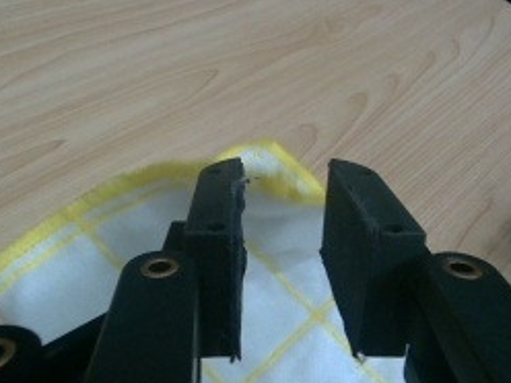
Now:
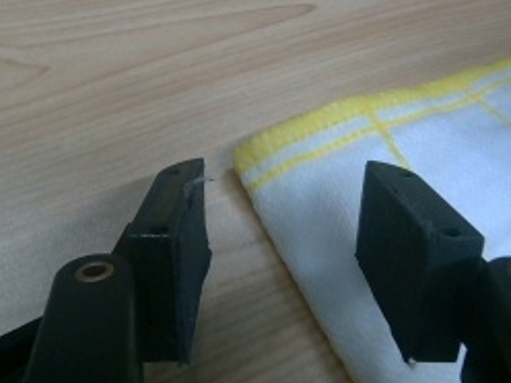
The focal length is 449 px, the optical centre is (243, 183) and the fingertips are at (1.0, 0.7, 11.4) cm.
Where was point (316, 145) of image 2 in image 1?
[34, 256]
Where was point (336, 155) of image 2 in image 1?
[53, 260]
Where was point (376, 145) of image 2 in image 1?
[83, 244]
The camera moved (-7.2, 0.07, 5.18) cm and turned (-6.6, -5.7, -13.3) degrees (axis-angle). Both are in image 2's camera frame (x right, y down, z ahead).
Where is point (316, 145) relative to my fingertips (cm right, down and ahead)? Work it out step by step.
Same point in image 1: (34, 256)
Lens distortion: small
Without the rotation = (34, 256) rotated by (6.6, 5.7, 13.3) degrees = (82, 160)
Shift in x = 82 - 316 = -234 px
Pixels from centre = 82 - 243 = -161 px
Depth = (focal length * move right - pixels from centre * move ahead) / shift = (449 * (-7.2) - (-161) * 5.18) / (-234) = (-3232.8 - (-833.98)) / (-234) = -2398.82 / (-234) = 10.3 cm
Right of the camera = (x - centre x) * depth / focal length = (316 - 243) * 10.3 / 449 = 1.7 cm
Down from the camera = (y - centre y) * depth / focal length = (145 - 183) * 10.3 / 449 = -0.9 cm
Offset = (right, down, depth) - fingertips = (1.7, -0.9, 10.3) - (1.0, 0.7, 11.4) = (0.7, -1.6, -1.1) cm
Is that point where the fingertips would close? no
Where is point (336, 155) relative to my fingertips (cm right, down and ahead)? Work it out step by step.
Same point in image 1: (53, 260)
Lens distortion: small
Without the rotation = (53, 260) rotated by (6.6, 5.7, 13.3) degrees = (99, 168)
Shift in x = 99 - 336 = -237 px
Pixels from centre = 99 - 243 = -144 px
Depth = (focal length * move right - pixels from centre * move ahead) / shift = (449 * (-7.2) - (-144) * 5.18) / (-237) = (-3232.8 - (-745.92)) / (-237) = -2486.88 / (-237) = 10.5 cm
Right of the camera = (x - centre x) * depth / focal length = (336 - 243) * 10.5 / 449 = 2.2 cm
Down from the camera = (y - centre y) * depth / focal length = (155 - 183) * 10.5 / 449 = -0.7 cm
Offset = (right, down, depth) - fingertips = (2.2, -0.7, 10.5) - (1.0, 0.7, 11.4) = (1.2, -1.4, -0.9) cm
Is that point where the fingertips would close? maybe
